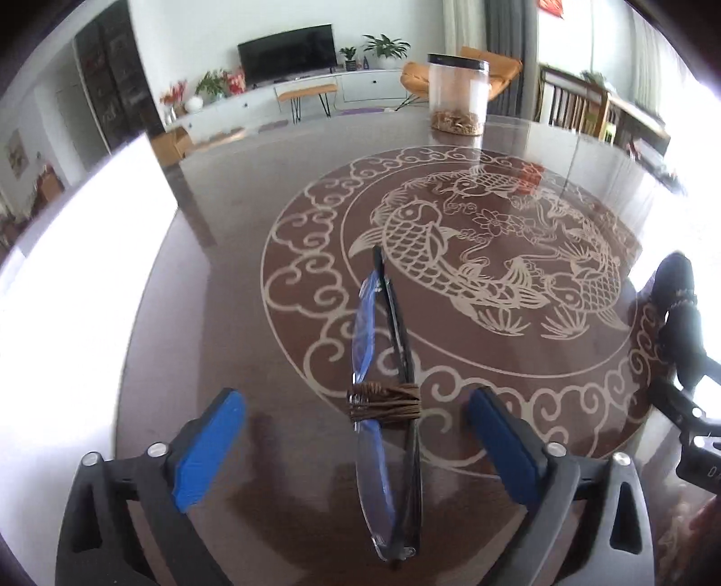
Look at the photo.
Am I right that the point at [307, 79] is closer to the camera than the point at [363, 178], or not? Answer yes or no. No
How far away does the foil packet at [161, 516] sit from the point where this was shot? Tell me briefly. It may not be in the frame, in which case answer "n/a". n/a
At what distance from the camera does the point at [348, 183] appear? Tell me briefly. About 24.3 cm from the camera.
Does the photo show a dark round table? Answer yes or no. Yes
